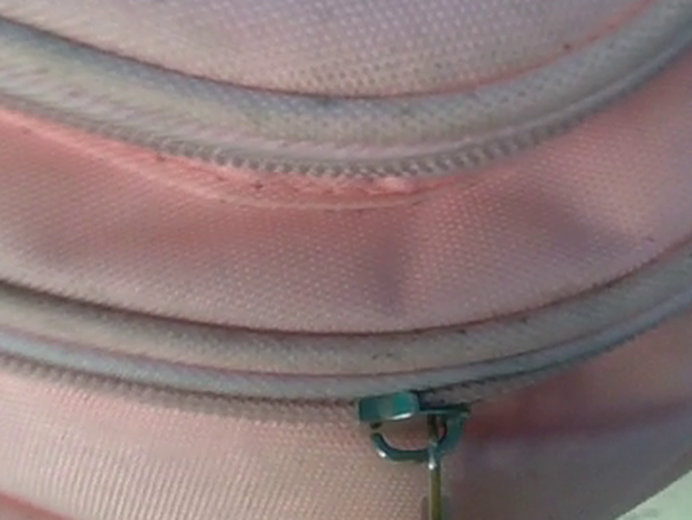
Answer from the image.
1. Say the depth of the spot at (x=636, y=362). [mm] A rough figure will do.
Roughly 84 millimetres
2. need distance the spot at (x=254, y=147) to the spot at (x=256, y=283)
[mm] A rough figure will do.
Roughly 14 millimetres
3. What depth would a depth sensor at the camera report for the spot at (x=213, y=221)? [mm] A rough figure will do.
Roughly 81 millimetres
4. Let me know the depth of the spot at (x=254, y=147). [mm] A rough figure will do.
Roughly 76 millimetres
